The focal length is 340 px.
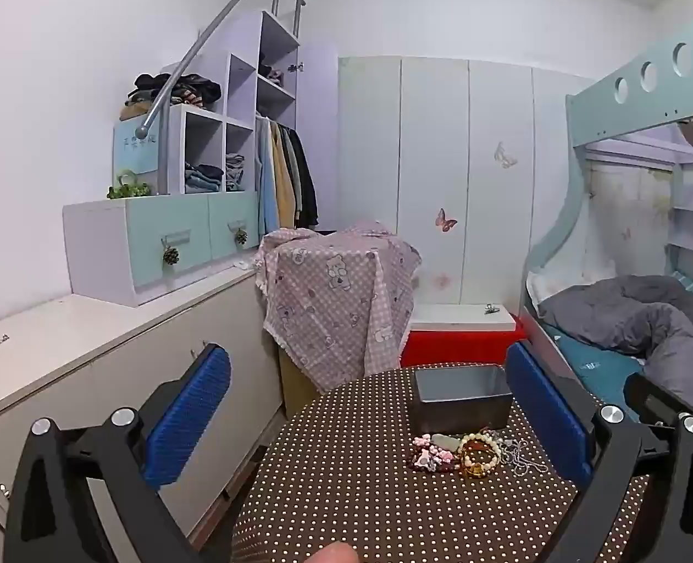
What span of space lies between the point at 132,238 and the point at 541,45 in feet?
7.456

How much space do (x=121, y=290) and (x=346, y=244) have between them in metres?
0.878

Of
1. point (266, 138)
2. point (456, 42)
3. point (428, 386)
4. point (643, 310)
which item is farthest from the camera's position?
point (456, 42)

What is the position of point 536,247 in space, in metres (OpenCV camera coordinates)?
(1.090, -0.181, 1.737)

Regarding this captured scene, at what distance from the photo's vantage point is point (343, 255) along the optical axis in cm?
125.1

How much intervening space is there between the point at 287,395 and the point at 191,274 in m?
0.745

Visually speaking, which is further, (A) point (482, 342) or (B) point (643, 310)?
(A) point (482, 342)

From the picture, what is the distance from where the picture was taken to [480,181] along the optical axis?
173.3cm

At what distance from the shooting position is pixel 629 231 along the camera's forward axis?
1556 mm

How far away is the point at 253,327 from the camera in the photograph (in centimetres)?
125.3

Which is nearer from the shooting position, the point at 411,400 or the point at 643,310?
the point at 411,400

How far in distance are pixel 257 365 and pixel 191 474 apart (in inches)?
21.21

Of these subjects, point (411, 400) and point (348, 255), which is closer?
point (411, 400)

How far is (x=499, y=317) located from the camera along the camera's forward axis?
1684 mm

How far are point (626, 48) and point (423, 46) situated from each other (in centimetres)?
147.7

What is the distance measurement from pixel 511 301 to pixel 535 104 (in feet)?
3.860

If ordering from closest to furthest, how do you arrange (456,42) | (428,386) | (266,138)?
(428,386) → (266,138) → (456,42)

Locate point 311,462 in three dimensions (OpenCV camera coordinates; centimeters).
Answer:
(-4.9, 24.6, 41.2)

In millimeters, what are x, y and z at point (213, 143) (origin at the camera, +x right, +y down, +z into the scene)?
(-513, -509, 1145)

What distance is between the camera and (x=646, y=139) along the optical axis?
42.60 inches

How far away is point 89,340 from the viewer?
0.580 metres

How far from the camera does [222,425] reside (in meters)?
1.033

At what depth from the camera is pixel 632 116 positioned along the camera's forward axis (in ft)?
2.869
